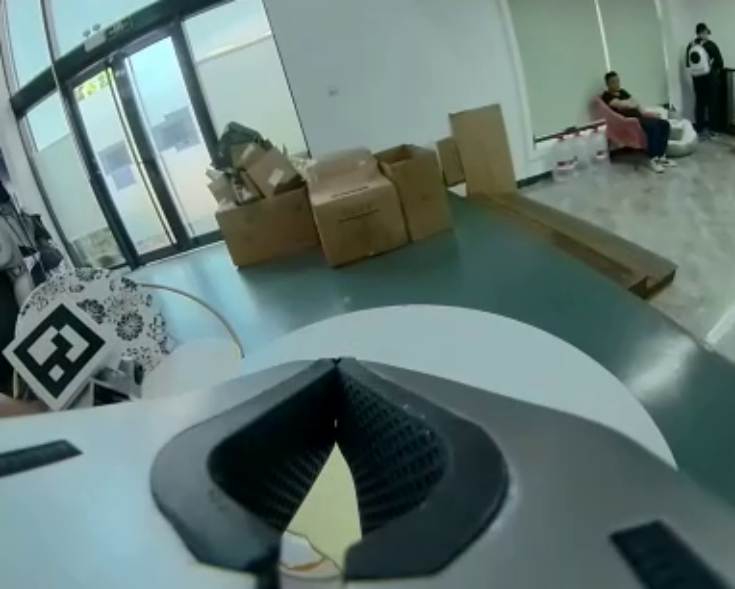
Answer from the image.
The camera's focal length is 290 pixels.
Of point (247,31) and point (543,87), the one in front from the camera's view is point (247,31).
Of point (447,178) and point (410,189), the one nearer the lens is point (410,189).
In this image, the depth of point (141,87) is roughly 1.96m.
